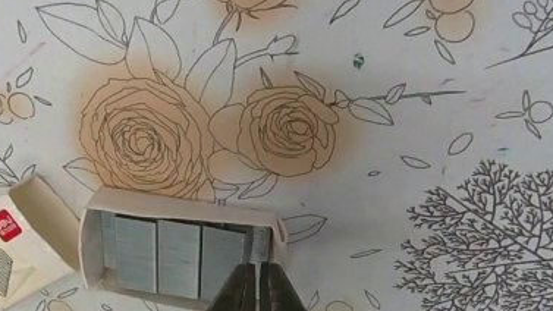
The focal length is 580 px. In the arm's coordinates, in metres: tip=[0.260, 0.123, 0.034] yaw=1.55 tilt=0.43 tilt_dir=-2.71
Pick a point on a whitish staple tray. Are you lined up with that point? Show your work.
Whitish staple tray: pixel (178, 250)
Going straight down, the gripper lands at: (268, 245)
Gap right in the image ≈ -0.026 m
Gap up in the image ≈ -0.003 m
Image right, in the arm's axes = (cos(yaw), sin(yaw)) = (cos(1.55), sin(1.55)) = (0.021, 1.000)
Image up, in the arm's axes = (-sin(yaw), cos(yaw)) = (-1.000, 0.021)
Move = gap right × image right + gap up × image up = -0.026 × (0.021, 1.000) + (-0.003) × (-1.000, 0.021) = (0.002, -0.026) m
Target = tip + move = (0.260, 0.123) + (0.002, -0.026) = (0.262, 0.097) m
Distance to move = √(0.002² + (-0.026)²) = 0.026 m
Lined up (within 0.02 m)? 0.026 ≥ 0.02, so no
